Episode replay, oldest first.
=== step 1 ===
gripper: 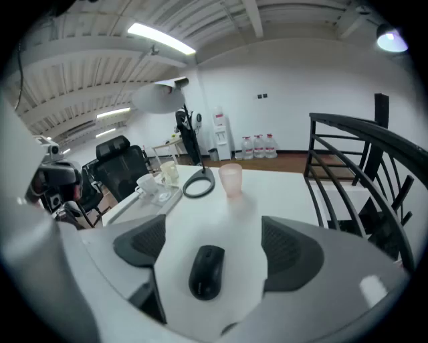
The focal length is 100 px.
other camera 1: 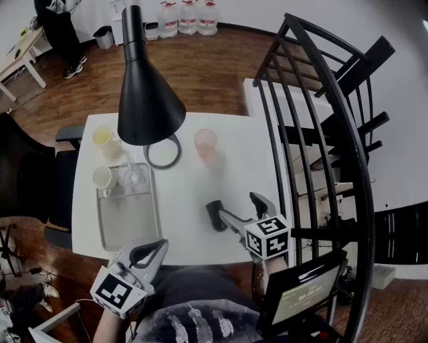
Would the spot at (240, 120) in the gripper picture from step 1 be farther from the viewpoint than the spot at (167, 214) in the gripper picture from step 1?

Yes

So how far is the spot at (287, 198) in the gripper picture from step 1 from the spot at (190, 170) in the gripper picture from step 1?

0.51 m

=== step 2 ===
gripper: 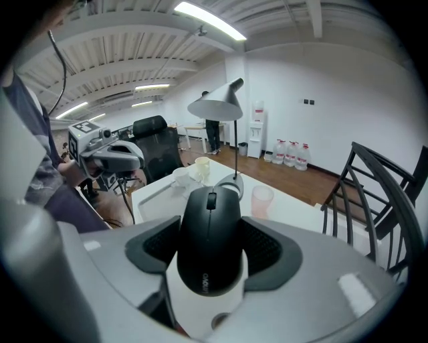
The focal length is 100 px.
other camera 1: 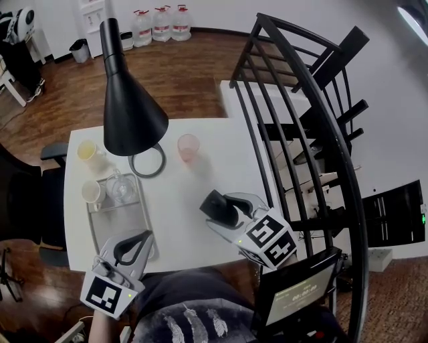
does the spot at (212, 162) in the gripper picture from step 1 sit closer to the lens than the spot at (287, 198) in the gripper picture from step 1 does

No

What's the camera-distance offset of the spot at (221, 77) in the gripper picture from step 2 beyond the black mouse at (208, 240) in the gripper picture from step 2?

2.11 m

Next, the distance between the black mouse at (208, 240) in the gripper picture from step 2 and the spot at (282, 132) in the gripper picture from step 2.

2.36 m

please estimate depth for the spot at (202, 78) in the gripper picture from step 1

1.94 m

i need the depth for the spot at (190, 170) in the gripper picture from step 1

0.61 m

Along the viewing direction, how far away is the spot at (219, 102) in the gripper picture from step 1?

2.06 m

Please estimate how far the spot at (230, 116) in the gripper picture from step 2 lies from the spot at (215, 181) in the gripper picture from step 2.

0.37 m

